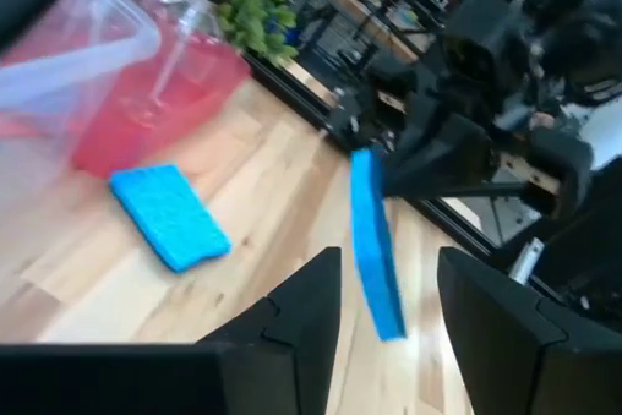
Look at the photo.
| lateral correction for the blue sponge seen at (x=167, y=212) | left |
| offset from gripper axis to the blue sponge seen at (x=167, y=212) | left: 18 centimeters, down: 8 centimeters |
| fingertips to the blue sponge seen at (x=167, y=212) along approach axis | 23 centimeters |
